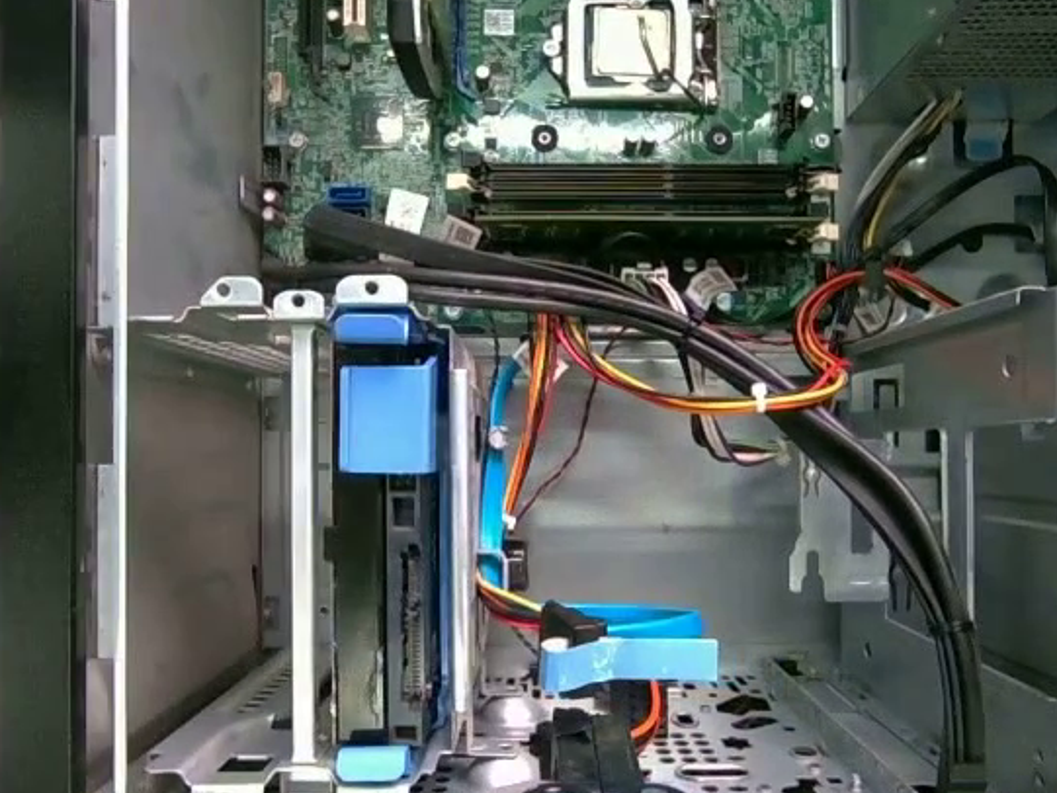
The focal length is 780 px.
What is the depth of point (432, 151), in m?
0.327
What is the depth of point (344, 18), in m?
0.315
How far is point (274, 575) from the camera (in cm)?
33.9
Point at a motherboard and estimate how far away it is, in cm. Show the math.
Location: (620, 118)
Endpoints: (264, 143), (833, 143)
Apparent size = 833 - 264 = 569 px
True size: about 24.2 cm
Distance from the camera = focal length * true size / apparent size = 780 * 24.2 / 569 = 33.2 cm
